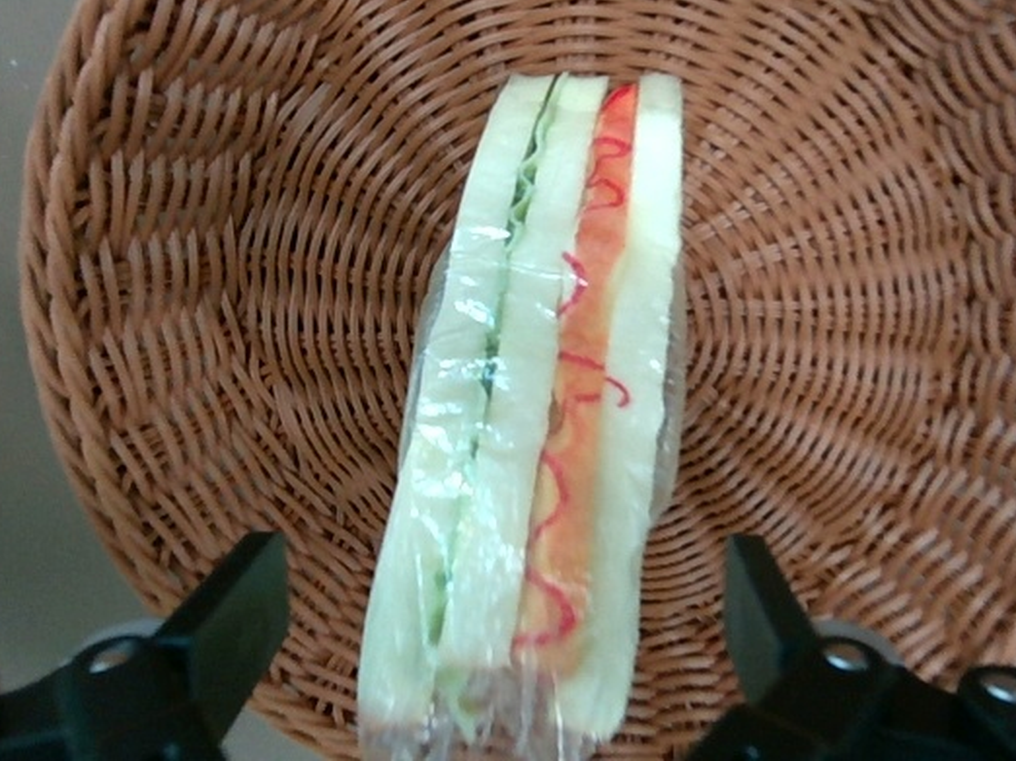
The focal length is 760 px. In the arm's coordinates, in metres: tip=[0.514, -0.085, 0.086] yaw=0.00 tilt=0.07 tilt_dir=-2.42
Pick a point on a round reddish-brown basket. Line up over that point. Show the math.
Round reddish-brown basket: at (919, 32)
Where the gripper would land: (511, 545)
Error right in the picture ≈ 0.103 m
Error up in the picture ≈ 0.113 m
Picture right, in the arm's axes = (cos(yaw), sin(yaw)) = (cos(0.00), sin(0.00)) = (1.000, 0.000)
Picture up, in the arm's axes = (-sin(yaw), cos(yaw)) = (0.000, 1.000)
Move = error right × picture right + error up × picture up = 0.103 × (1.000, 0.000) + 0.113 × (0.000, 1.000) = (0.103, 0.113) m
Target = tip + move = (0.514, -0.085) + (0.103, 0.113) = (0.617, 0.028) m
Distance to move = √(0.103² + 0.113²) = 0.153 m
Already lined up (within 0.02 m)? 0.153 ≥ 0.02, so no
